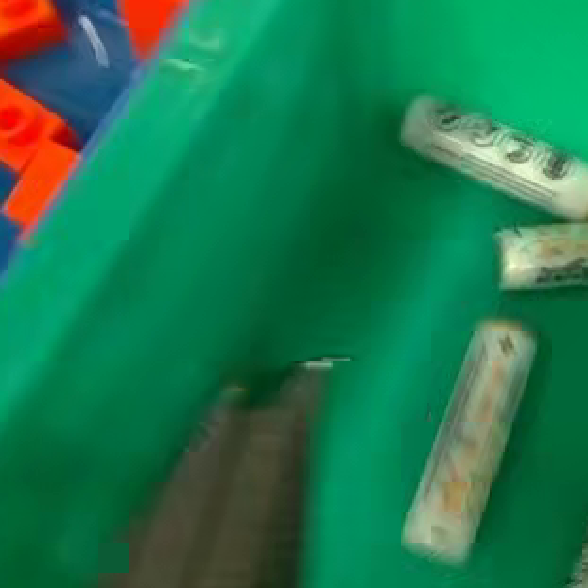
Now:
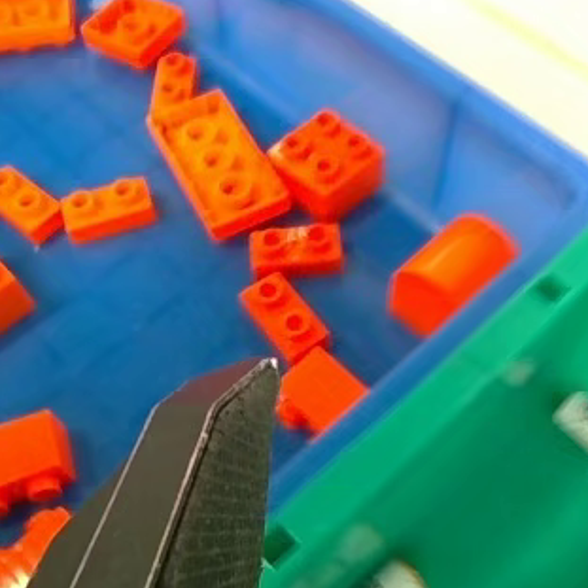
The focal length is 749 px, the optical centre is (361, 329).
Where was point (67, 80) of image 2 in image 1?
out of view
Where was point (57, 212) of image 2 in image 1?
out of view
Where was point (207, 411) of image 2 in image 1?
on the gripper
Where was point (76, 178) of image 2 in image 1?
out of view
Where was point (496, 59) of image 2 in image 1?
out of view
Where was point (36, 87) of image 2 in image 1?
out of view
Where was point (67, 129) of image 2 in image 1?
out of view
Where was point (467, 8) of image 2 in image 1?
out of view
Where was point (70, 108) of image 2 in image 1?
out of view
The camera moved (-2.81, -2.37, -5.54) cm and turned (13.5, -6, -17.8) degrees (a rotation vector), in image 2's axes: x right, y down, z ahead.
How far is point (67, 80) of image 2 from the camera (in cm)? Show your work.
Same point in image 1: out of view, so can't triangulate
Depth by eye ≈ 30.6 cm
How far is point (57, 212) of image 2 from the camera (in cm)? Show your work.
Same point in image 1: out of view, so can't triangulate
Depth by eye ≈ 26.5 cm
